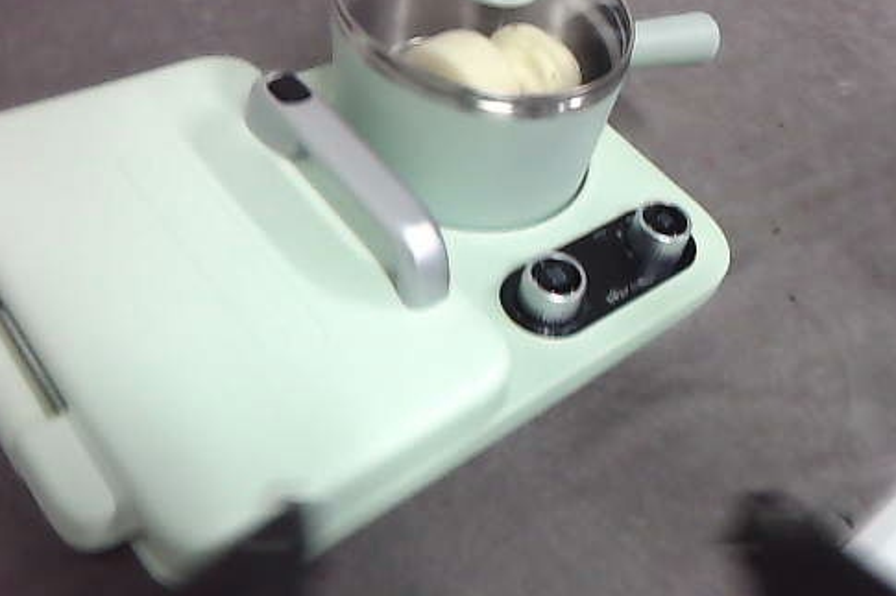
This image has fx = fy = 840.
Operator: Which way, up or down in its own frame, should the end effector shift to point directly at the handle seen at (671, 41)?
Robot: up
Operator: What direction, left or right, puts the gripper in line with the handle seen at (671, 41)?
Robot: right
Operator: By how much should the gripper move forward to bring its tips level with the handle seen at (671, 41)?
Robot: 42.8 centimeters
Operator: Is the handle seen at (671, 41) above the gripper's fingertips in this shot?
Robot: yes
